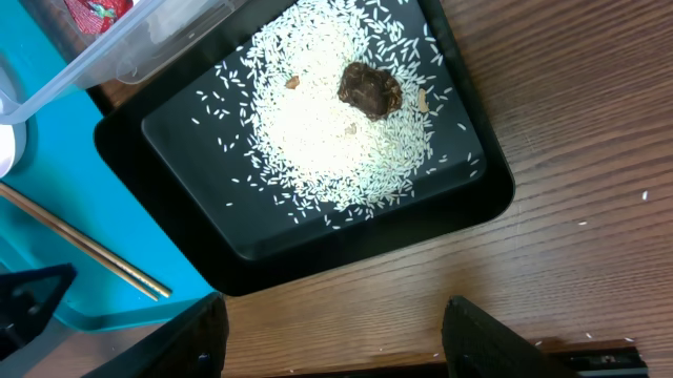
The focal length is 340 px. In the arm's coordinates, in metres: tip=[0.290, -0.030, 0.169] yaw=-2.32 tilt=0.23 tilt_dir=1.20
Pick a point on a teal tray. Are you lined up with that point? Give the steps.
Teal tray: at (61, 176)
Going straight down, the gripper lands at: (387, 120)
Offset right in the picture ~ -0.332 m
Offset up in the picture ~ -0.088 m
Picture right, in the arm's axes = (cos(yaw), sin(yaw)) = (cos(-2.32), sin(-2.32)) = (-0.681, -0.732)
Picture up, in the arm's axes = (-sin(yaw), cos(yaw)) = (0.732, -0.681)
Move = offset right * picture right + offset up * picture up = -0.332 * (-0.681, -0.732) + (-0.088) * (0.732, -0.681) = (0.162, 0.303) m
New position = tip + move = (0.290, -0.030) + (0.162, 0.303) = (0.452, 0.273) m
Length of the move = sqrt(0.162**2 + 0.303**2) = 0.344 m
Lined up (within 0.02 m)? 0.344 >= 0.02, so no
